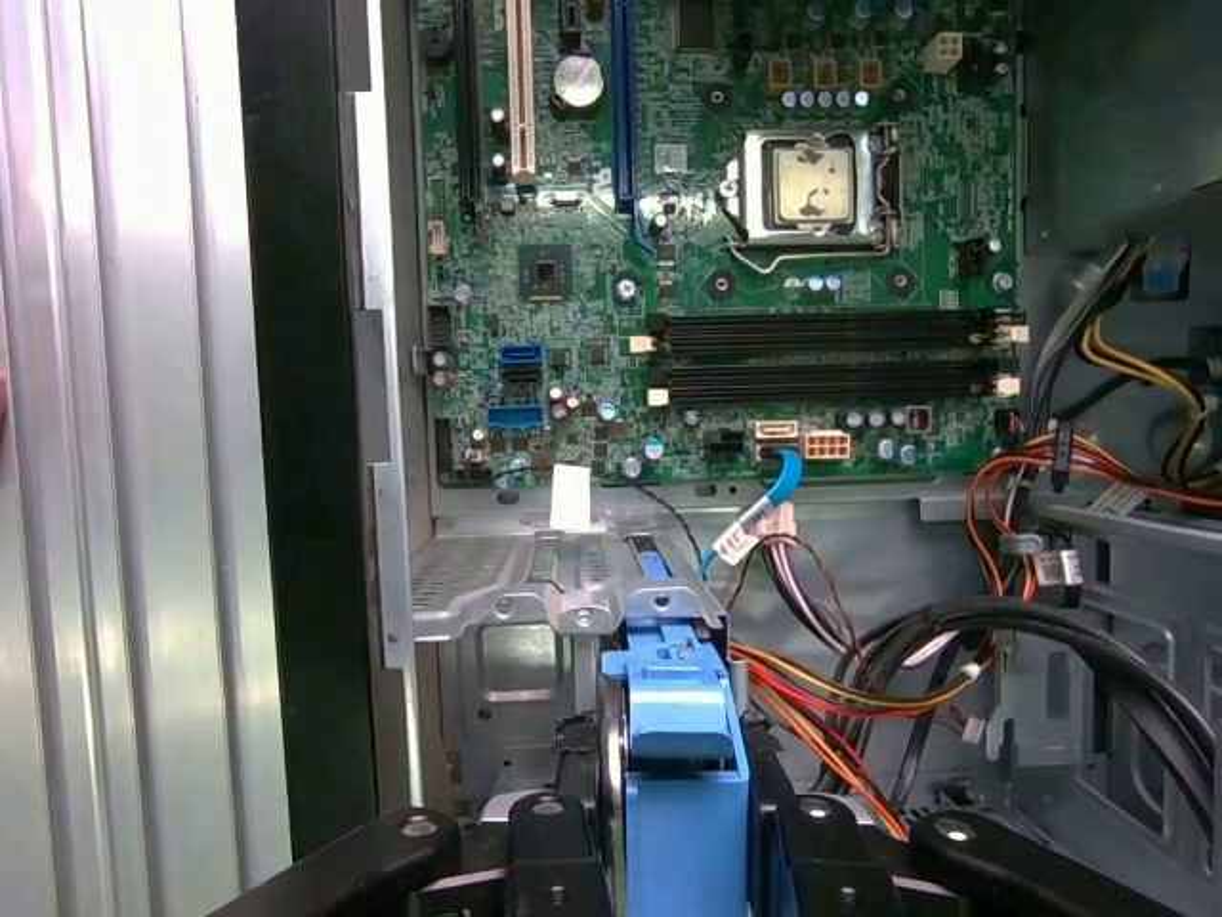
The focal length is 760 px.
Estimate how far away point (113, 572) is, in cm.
32.3
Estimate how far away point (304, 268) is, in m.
0.15
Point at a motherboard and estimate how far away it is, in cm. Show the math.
Position in the image: (722, 220)
Edges: (427, 244), (1017, 231)
Apparent size = sqrt((1017 - 427)^2 + (244 - 231)^2) = 590 px
True size: about 24.4 cm
Depth = focal length * true size / apparent size = 760 * 24.4 / 590 = 31.4 cm
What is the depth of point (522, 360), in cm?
30.0
